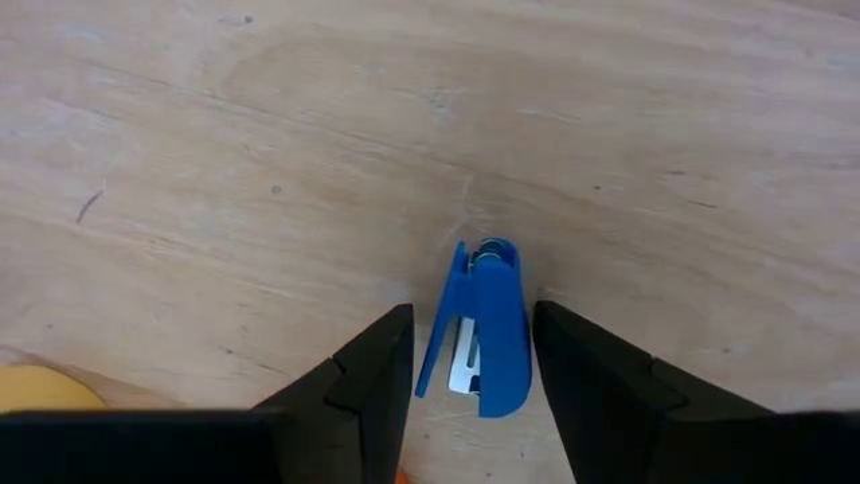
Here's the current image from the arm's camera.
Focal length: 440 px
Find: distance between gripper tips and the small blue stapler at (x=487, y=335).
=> Around 0.014 m
